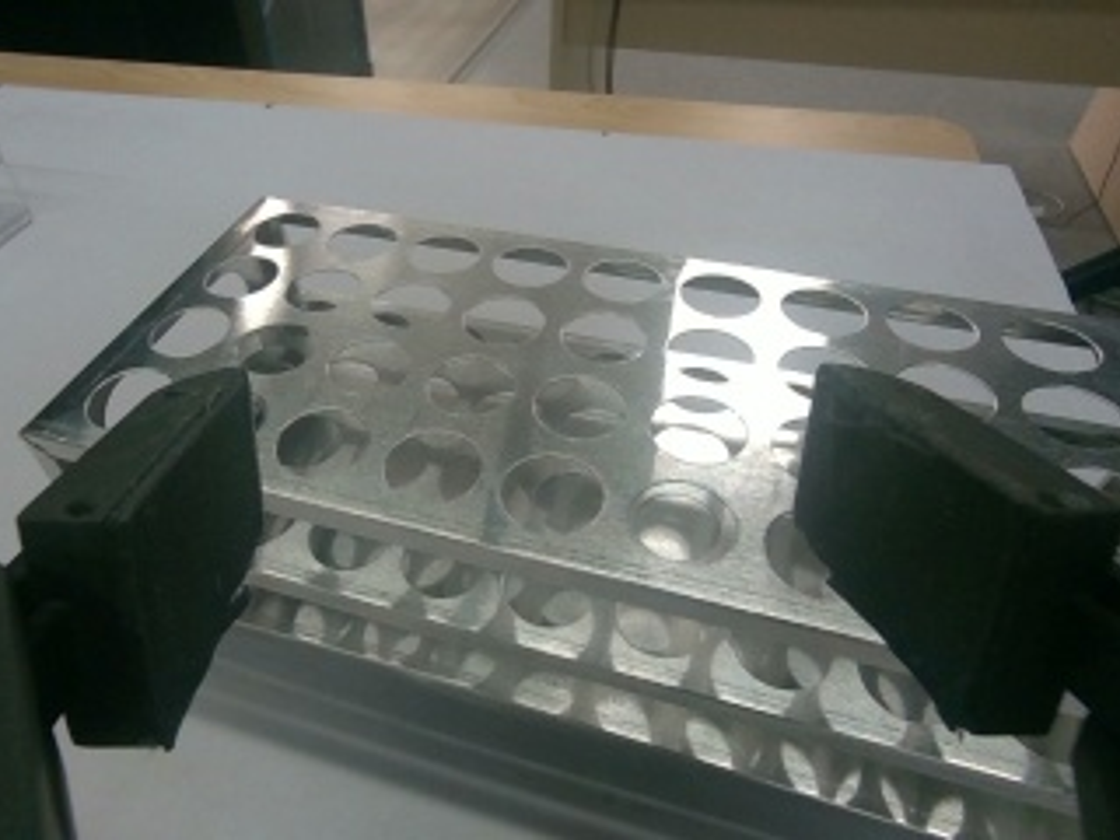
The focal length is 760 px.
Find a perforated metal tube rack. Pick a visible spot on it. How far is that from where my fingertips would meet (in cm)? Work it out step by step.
Where the fingertips would meet: at (535, 464), depth ≈ 11.2 cm
Perforated metal tube rack: at (533, 393), depth ≈ 15.7 cm
Ahead = object depth - fingertip depth = 15.7 - 11.2 = 4.5 cm
Right of the fingertips ≈ 0.3 cm
Down from the fingertips ≈ -1.2 cm
Distance = √(ahead² + right² + down²) = √(4.5² + 0.3² + (-1.2)²) = 4.7 cm
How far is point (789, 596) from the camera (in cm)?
12.2
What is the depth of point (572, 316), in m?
0.18
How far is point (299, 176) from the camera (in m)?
0.39
